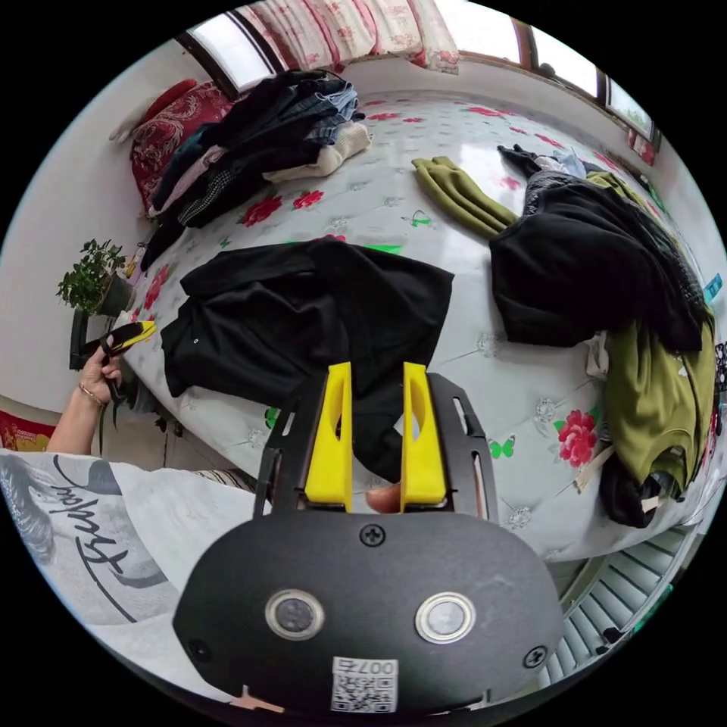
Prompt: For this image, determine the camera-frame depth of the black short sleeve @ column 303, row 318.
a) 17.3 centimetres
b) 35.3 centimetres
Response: b

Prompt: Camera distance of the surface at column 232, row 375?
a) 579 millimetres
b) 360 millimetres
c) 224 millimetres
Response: b

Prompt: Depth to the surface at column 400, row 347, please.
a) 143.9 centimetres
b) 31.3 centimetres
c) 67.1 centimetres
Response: b

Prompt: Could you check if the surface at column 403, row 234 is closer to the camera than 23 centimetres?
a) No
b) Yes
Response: a

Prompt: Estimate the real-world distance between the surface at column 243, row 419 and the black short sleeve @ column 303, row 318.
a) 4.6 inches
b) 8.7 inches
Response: b

